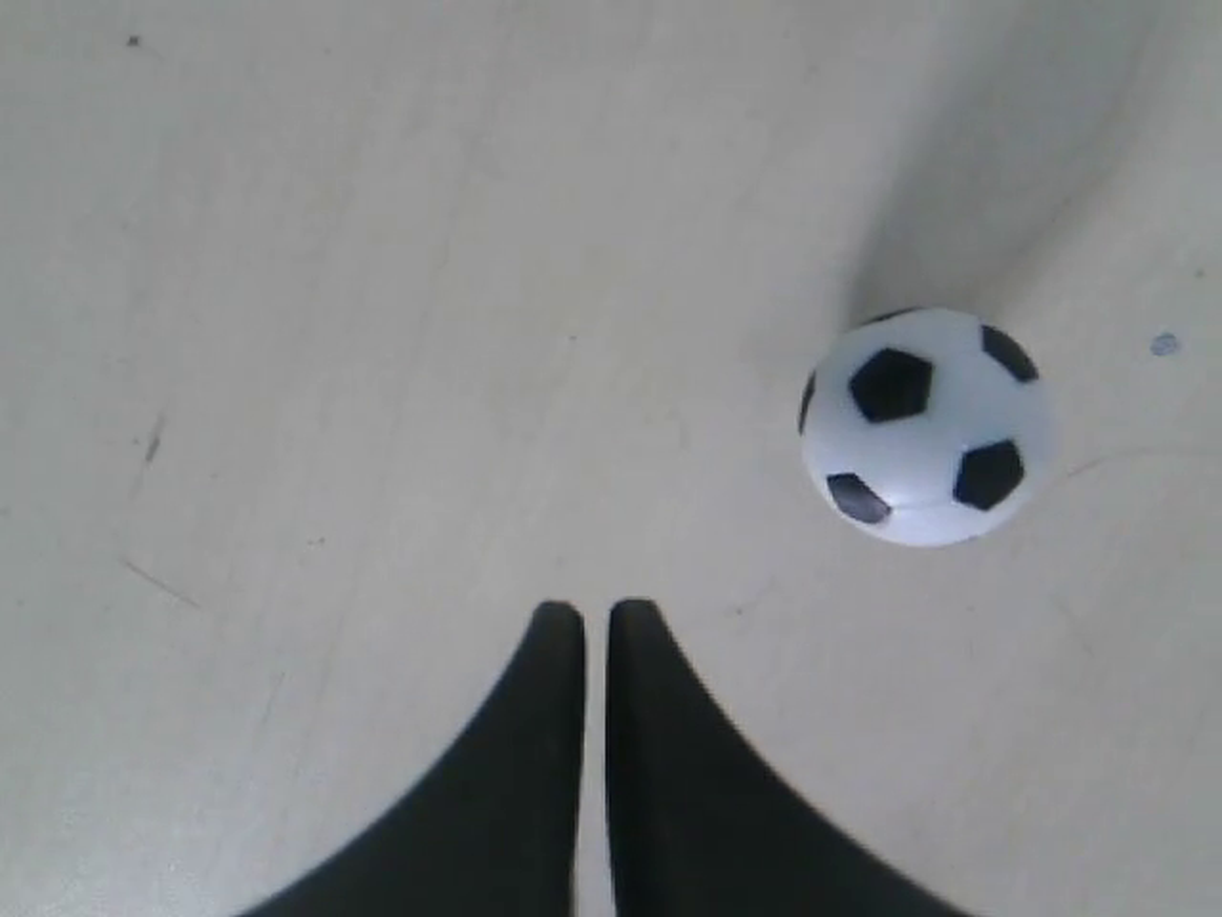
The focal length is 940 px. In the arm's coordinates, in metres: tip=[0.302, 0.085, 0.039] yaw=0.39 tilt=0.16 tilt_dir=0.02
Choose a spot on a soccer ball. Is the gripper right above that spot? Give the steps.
Soccer ball: pixel (927, 411)
Spot straight below the gripper: (563, 506)
Offset right in the image ≈ 0.046 m
Offset up in the image ≈ 0.028 m
Image right, in the arm's axes = (cos(yaw), sin(yaw)) = (cos(0.39), sin(0.39)) = (0.925, 0.380)
Image up, in the arm's axes = (-sin(yaw), cos(yaw)) = (-0.380, 0.925)
Move = offset right × image right + offset up × image up = 0.046 × (0.925, 0.380) + 0.028 × (-0.380, 0.925) = (0.032, 0.043) m
Target = tip + move = (0.302, 0.085) + (0.032, 0.043) = (0.334, 0.128) m
Distance to move = √(0.032² + 0.043²) = 0.054 m
Lined up (within 0.02 m)? 0.054 ≥ 0.02, so no
